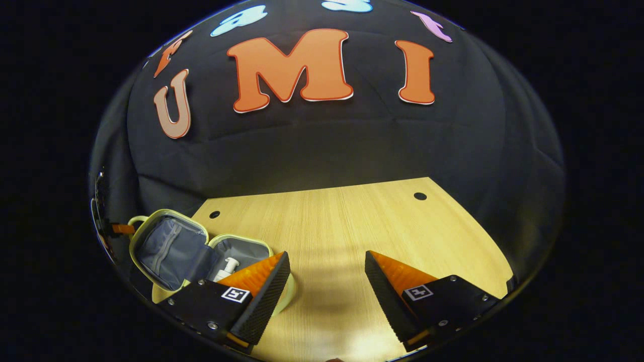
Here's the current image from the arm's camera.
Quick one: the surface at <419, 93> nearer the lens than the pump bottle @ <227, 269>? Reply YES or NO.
NO
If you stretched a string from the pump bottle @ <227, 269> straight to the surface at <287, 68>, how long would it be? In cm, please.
62.6 centimetres
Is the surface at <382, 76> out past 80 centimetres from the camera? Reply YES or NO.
NO
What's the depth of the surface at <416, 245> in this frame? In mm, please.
366 millimetres
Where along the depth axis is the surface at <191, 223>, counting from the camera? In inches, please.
15.4 inches
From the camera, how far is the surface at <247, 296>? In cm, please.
6.5 centimetres
